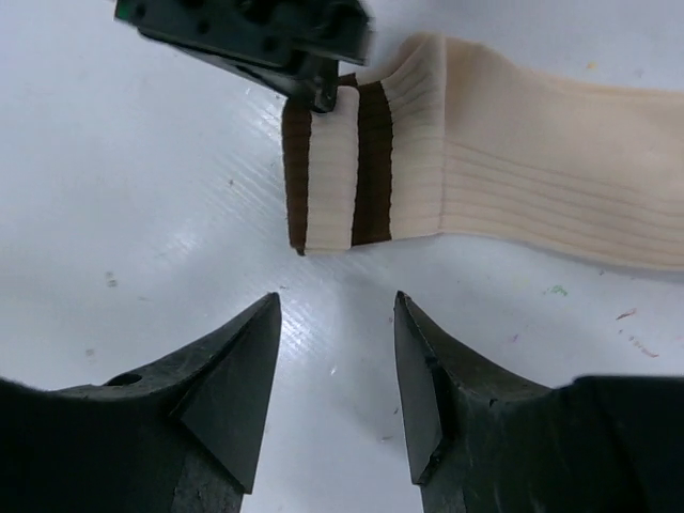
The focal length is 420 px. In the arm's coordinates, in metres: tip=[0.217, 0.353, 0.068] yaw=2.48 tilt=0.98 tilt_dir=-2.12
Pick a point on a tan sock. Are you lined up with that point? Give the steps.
Tan sock: at (468, 141)
Spot straight below the gripper: (361, 302)
Offset right in the picture ≈ 0.053 m
Offset up in the picture ≈ 0.079 m
Picture right, in the arm's axes = (cos(yaw), sin(yaw)) = (cos(2.48), sin(2.48)) = (-0.789, 0.614)
Picture up, in the arm's axes = (-sin(yaw), cos(yaw)) = (-0.614, -0.789)
Move = offset right × picture right + offset up × picture up = 0.053 × (-0.789, 0.614) + 0.079 × (-0.614, -0.789) = (-0.090, -0.030) m
Target = tip + move = (0.217, 0.353) + (-0.090, -0.030) = (0.127, 0.323) m
Distance to move = √((-0.090)² + (-0.030)²) = 0.095 m
Lined up (within 0.02 m)? 0.095 ≥ 0.02, so no
